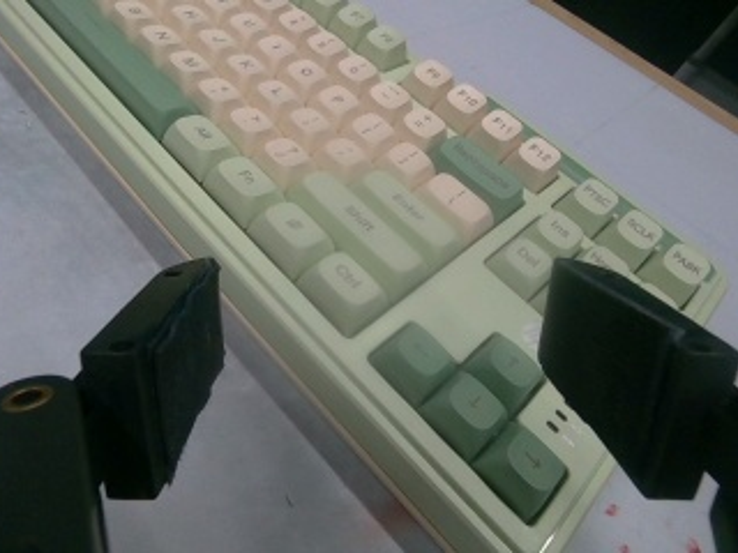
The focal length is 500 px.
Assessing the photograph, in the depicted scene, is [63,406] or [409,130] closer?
[63,406]

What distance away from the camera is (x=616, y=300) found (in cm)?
8.1

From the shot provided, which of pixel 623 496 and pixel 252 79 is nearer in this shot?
pixel 623 496

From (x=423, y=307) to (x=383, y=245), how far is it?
2.2 cm

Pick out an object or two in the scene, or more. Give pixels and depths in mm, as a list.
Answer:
- keyboard [340,173]: 171 mm

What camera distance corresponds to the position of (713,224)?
11.18 inches

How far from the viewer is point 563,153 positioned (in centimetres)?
21.8

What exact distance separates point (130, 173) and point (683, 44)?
1.671 metres

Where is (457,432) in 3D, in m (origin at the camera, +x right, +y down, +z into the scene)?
(0.022, 0.039, 0.128)

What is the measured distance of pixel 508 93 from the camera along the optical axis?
0.307 meters

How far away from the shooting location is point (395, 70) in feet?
0.732

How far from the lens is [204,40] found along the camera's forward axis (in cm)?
19.3

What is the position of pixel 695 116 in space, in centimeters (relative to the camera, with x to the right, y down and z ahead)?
(23.1, -11.4, 36.7)

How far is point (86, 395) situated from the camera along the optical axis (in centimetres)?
6.6

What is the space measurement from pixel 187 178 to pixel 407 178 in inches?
2.93

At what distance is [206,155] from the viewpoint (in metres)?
0.158

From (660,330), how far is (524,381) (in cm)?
7.0
